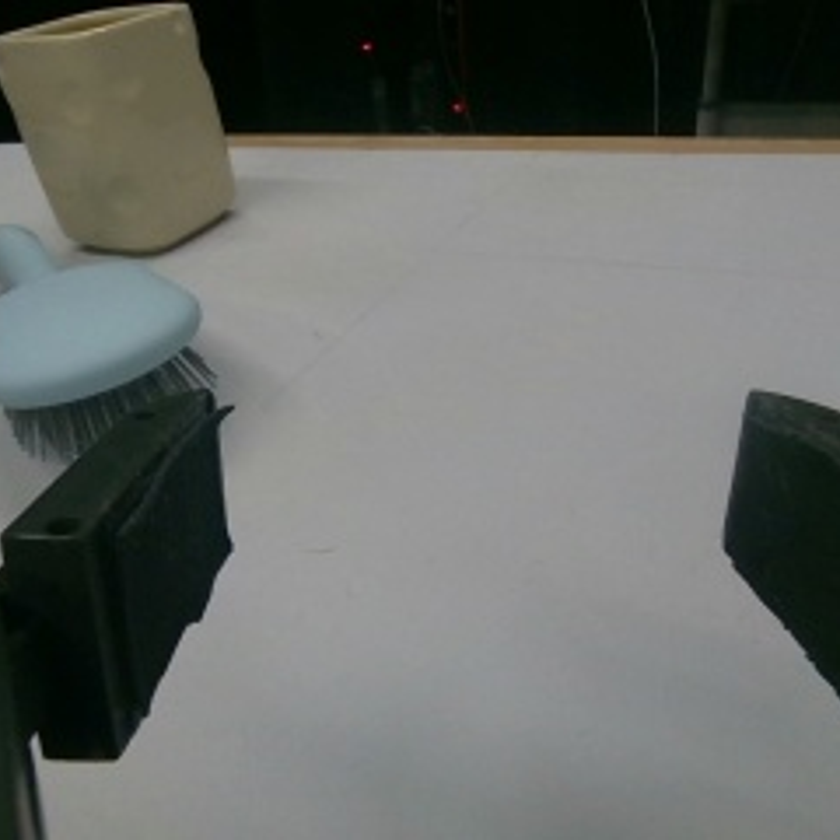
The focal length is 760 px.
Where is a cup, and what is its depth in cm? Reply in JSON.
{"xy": [99, 71], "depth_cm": 34.0}
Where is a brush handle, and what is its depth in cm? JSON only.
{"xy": [12, 253], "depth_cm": 33.8}
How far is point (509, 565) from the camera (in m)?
0.186
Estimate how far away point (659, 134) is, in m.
1.630
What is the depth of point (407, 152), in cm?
49.6
